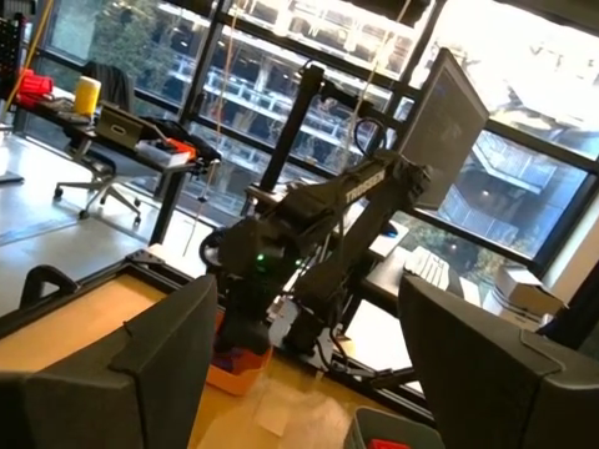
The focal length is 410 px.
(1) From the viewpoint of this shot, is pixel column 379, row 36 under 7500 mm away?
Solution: yes
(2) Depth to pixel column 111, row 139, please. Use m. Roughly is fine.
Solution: about 2.02 m
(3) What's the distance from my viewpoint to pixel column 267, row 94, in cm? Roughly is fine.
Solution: about 345 cm
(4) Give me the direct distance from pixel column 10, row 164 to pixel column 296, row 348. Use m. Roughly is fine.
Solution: about 3.55 m
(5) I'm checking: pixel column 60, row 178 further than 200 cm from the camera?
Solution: yes
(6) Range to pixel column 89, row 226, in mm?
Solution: about 2842 mm
